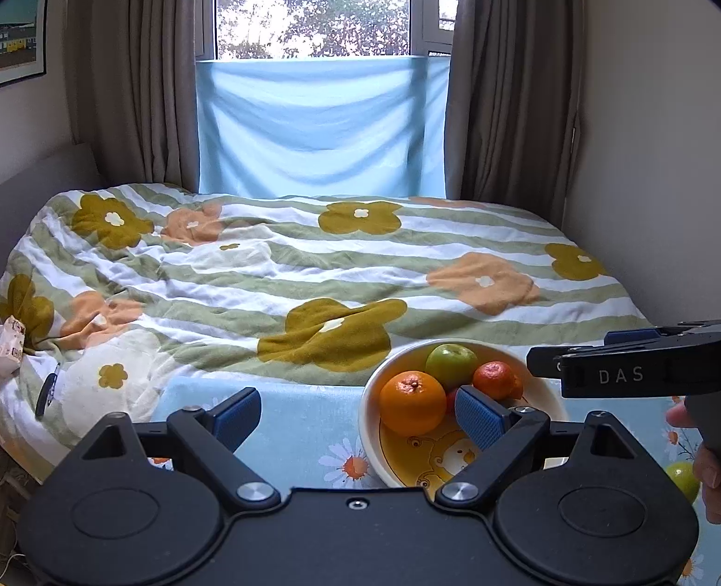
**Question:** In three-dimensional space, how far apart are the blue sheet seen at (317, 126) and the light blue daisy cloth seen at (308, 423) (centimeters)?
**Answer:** 137.6cm

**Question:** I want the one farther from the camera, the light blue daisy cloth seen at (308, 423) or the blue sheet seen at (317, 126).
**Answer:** the blue sheet

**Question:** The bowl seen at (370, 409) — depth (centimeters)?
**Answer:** 29.5cm

